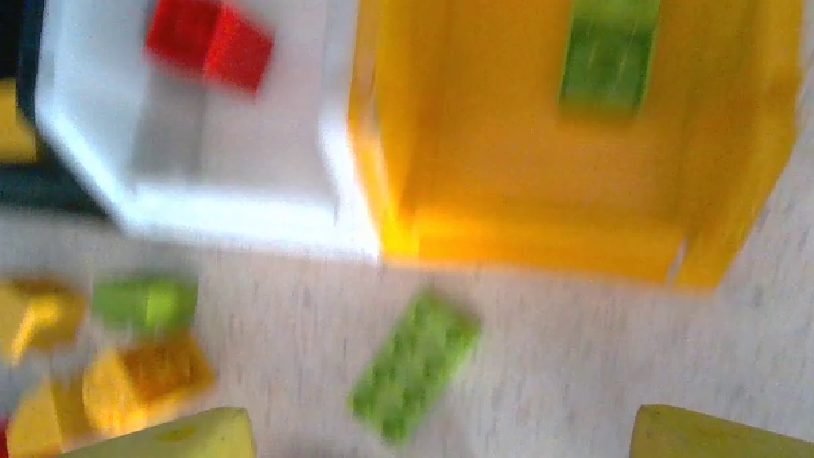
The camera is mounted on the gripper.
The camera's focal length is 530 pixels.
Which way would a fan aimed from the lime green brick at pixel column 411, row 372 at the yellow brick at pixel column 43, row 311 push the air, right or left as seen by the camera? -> Left
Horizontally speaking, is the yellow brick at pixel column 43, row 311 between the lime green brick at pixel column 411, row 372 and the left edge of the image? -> Yes
